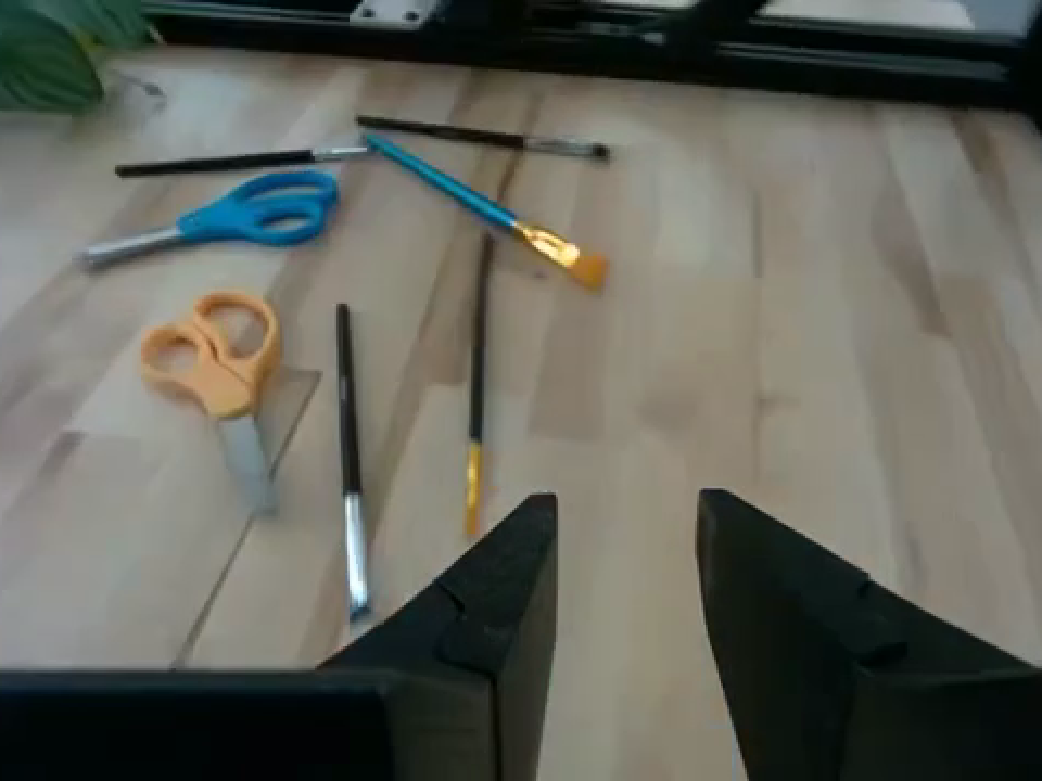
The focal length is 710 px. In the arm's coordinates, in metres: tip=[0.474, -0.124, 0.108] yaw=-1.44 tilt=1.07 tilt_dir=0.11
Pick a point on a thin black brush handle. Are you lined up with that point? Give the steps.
Thin black brush handle: at (344, 311)
Spot straight below the gripper: (589, 740)
Gap right in the picture ≈ -0.104 m
Gap up in the picture ≈ 0.174 m
Picture right, in the arm's axes = (cos(yaw), sin(yaw)) = (cos(-1.44), sin(-1.44)) = (0.130, -0.991)
Picture up, in the arm's axes = (-sin(yaw), cos(yaw)) = (0.991, 0.130)
Move = gap right × picture right + gap up × picture up = -0.104 × (0.130, -0.991) + 0.174 × (0.991, 0.130) = (0.159, 0.126) m
Goal = tip + move = (0.474, -0.124) + (0.159, 0.126) = (0.633, 0.002) m
Length of the move = √(0.159² + 0.126²) = 0.203 m
Lined up (within 0.02 m)? 0.203 ≥ 0.02, so no
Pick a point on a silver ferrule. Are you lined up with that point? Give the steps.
Silver ferrule: at (357, 571)
Spot straight below the gripper: (589, 740)
Gap right in the picture ≈ -0.074 m
Gap up in the picture ≈ 0.050 m
Picture right, in the arm's axes = (cos(yaw), sin(yaw)) = (cos(-1.44), sin(-1.44)) = (0.130, -0.991)
Picture up, in the arm's axes = (-sin(yaw), cos(yaw)) = (0.991, 0.130)
Move = gap right × picture right + gap up × picture up = -0.074 × (0.130, -0.991) + 0.050 × (0.991, 0.130) = (0.040, 0.080) m
Goal = tip + move = (0.474, -0.124) + (0.040, 0.080) = (0.514, -0.044) m
Length of the move = √(0.040² + 0.080²) = 0.089 m
Lined up (within 0.02 m)? 0.089 ≥ 0.02, so no
